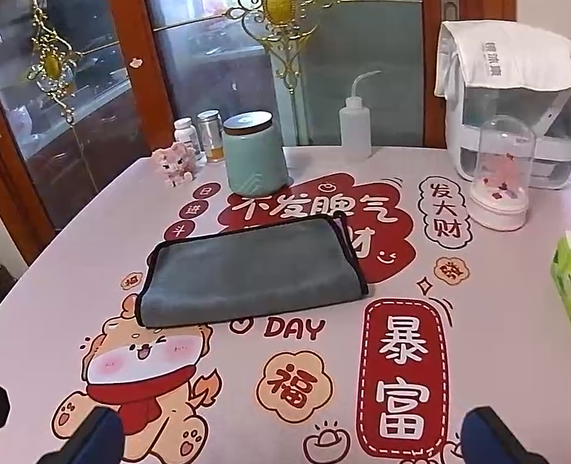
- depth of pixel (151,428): 37.4 centimetres
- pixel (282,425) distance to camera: 36.2 centimetres
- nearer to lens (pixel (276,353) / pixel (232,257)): pixel (276,353)
